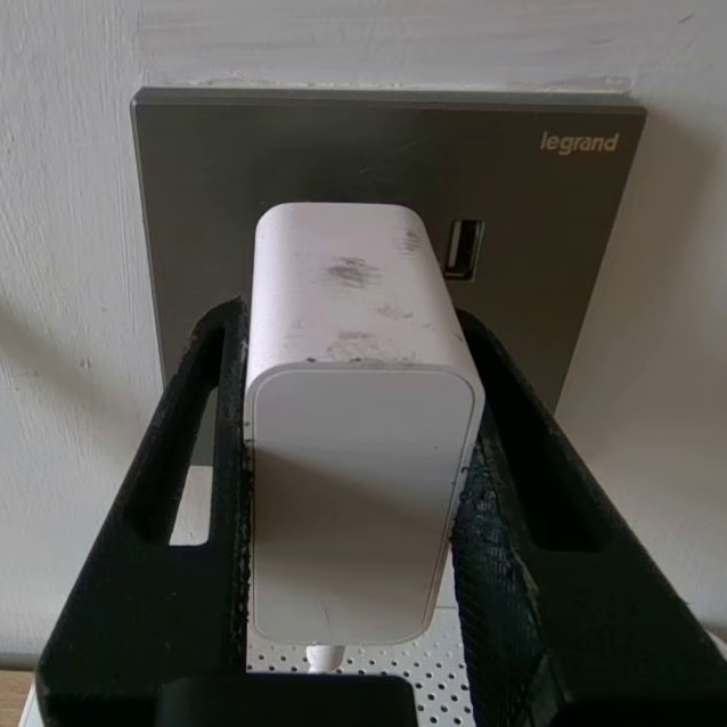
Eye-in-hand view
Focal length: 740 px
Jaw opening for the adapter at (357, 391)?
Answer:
3 cm.
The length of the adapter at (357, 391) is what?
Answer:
7 cm.
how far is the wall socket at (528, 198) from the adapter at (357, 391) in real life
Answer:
6 cm.
